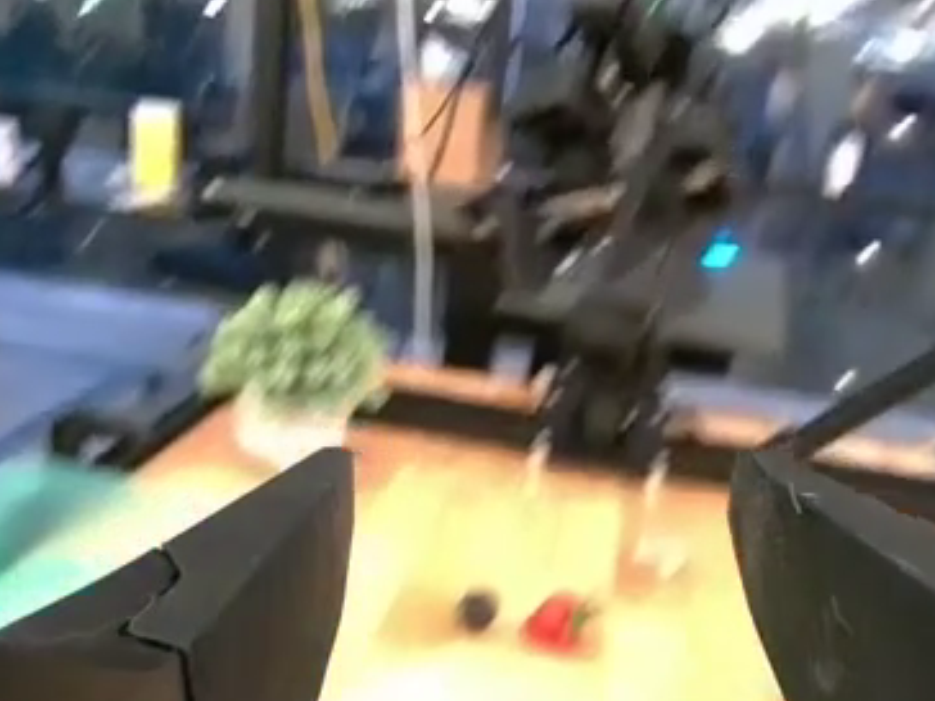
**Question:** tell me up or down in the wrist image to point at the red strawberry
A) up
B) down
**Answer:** B)

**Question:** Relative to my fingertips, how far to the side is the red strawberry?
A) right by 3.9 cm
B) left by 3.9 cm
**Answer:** A)

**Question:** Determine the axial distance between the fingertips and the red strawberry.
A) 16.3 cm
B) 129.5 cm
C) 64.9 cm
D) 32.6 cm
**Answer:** D)

